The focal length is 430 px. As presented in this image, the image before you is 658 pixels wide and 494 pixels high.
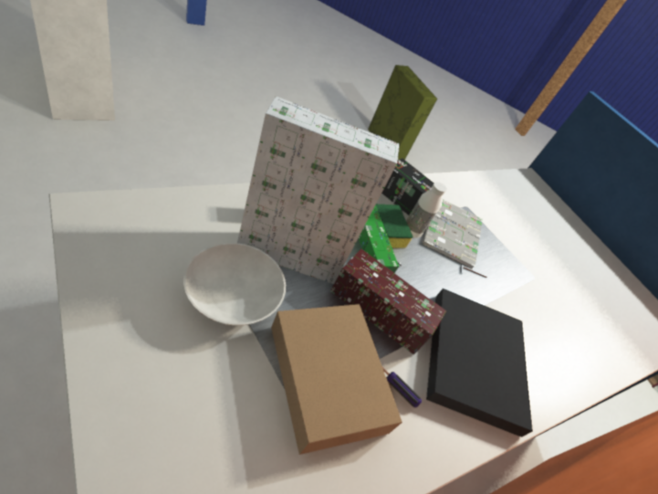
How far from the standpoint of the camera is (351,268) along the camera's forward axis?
0.759 m

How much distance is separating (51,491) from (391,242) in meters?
1.008

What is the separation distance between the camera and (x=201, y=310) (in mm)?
664

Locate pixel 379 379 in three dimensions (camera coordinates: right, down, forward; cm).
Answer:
(7.8, 20.4, 65.4)

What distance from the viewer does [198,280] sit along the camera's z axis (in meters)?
0.712

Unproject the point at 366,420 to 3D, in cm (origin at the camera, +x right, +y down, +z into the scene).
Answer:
(5.4, 24.7, 60.5)

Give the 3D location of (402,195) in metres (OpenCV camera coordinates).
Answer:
(0.177, -0.121, 1.014)

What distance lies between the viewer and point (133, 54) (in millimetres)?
2357

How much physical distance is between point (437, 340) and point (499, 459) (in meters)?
0.943

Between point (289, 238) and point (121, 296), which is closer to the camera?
point (121, 296)

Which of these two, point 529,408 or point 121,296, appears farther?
point 529,408

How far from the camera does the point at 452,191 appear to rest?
1160mm

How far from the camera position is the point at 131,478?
52.5 cm

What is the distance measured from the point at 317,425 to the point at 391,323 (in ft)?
0.797

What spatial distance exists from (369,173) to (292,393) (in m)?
0.340

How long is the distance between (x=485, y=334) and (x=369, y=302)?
24.2 centimetres

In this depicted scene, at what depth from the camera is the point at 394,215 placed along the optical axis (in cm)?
94.8

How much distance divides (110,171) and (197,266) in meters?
1.286

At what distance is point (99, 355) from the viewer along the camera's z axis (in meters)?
0.609

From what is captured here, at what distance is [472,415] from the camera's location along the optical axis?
710 mm
